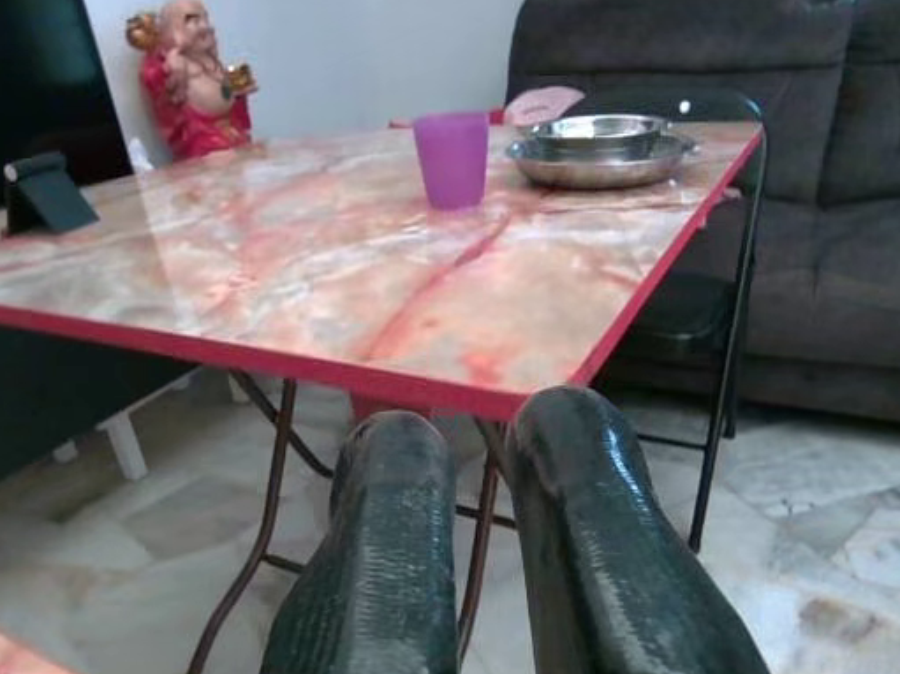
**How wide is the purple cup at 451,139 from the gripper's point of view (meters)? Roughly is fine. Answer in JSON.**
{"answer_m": 0.07}

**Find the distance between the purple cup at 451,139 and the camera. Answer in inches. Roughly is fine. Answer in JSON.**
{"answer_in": 26}

